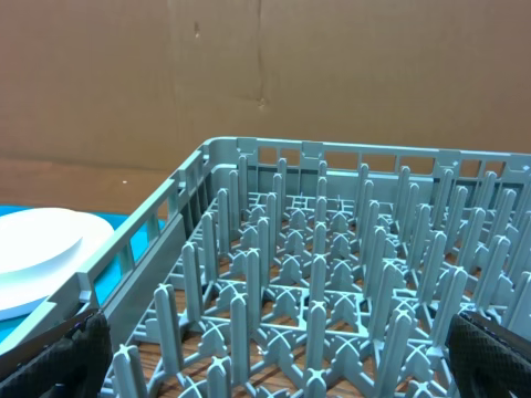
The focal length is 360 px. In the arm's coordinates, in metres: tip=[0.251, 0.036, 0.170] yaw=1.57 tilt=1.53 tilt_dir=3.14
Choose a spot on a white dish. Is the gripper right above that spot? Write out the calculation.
White dish: at (17, 249)
Spot straight below the gripper: below the image
Offset right in the image ~ -0.253 m
Offset up in the image ~ 0.216 m
Image right, in the arm's axes = (cos(yaw), sin(yaw)) = (cos(1.57), sin(1.57)) = (0.001, 1.000)
Image up, in the arm's axes = (-sin(yaw), cos(yaw)) = (-1.000, 0.001)
Move = offset right * image right + offset up * image up = -0.253 * (0.001, 1.000) + 0.216 * (-1.000, 0.001) = (-0.216, -0.253) m
New position = tip + move = (0.251, 0.036) + (-0.216, -0.253) = (0.035, -0.217) m
Distance to move = sqrt((-0.216)**2 + (-0.253)**2) = 0.333 m
Lined up (within 0.02 m)? 0.333 >= 0.02, so no
